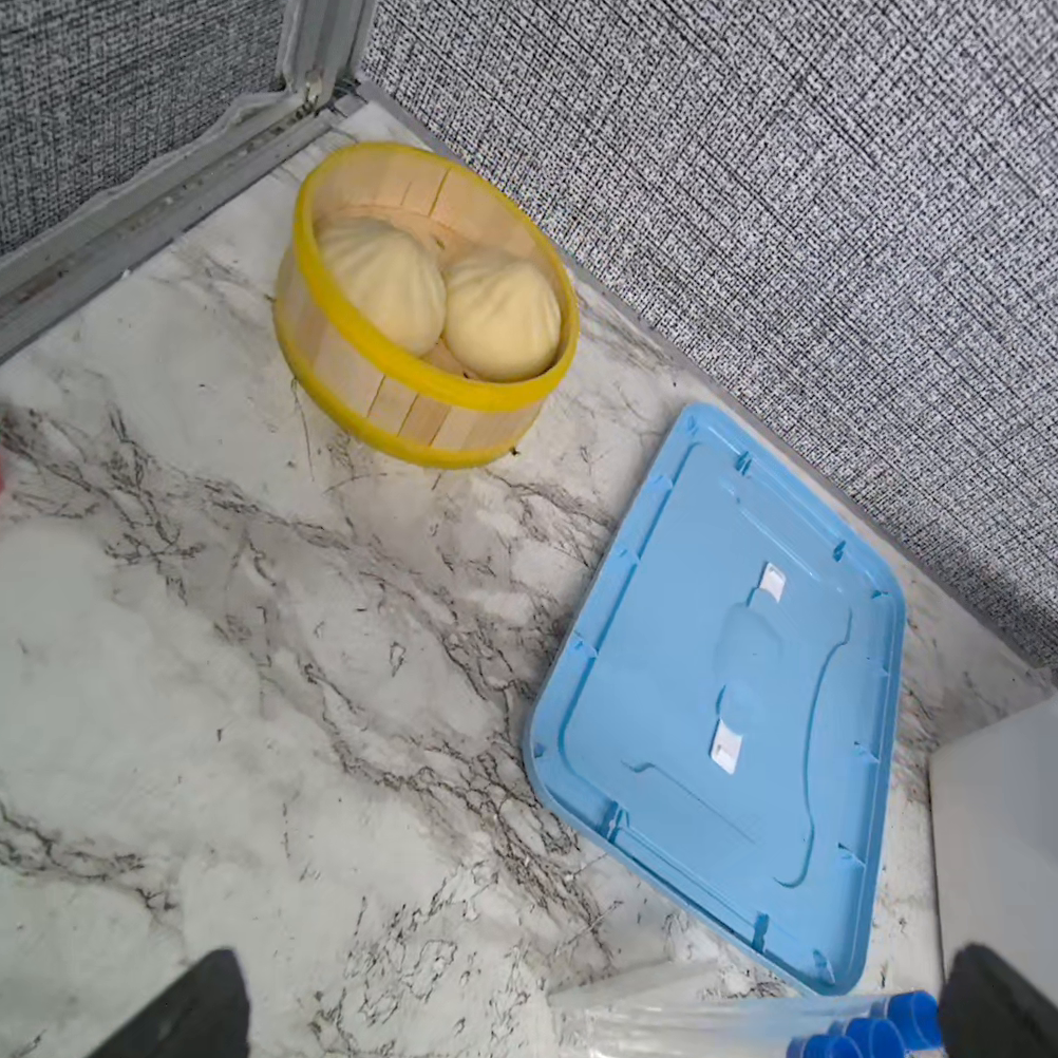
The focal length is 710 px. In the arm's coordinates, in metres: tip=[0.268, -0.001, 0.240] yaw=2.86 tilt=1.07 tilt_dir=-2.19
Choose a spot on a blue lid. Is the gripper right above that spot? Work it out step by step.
Blue lid: pixel (721, 694)
Spot straight below the gripper: (261, 1007)
Error right in the image ≈ 0.238 m
Error up in the image ≈ 0.162 m
Image right, in the arm's axes = (cos(yaw), sin(yaw)) = (cos(2.86), sin(2.86)) = (-0.961, 0.278)
Image up, in the arm's axes = (-sin(yaw), cos(yaw)) = (-0.278, -0.961)
Move = error right * image right + error up * image up = 0.238 * (-0.961, 0.278) + 0.162 * (-0.278, -0.961) = (-0.274, -0.090) m
Target = tip + move = (0.268, -0.001) + (-0.274, -0.090) = (-0.006, -0.091) m
Distance to move = sqrt((-0.274)^2 + (-0.090)^2) = 0.288 m
Lined up (within 0.02 m)? 0.288 >= 0.02, so no
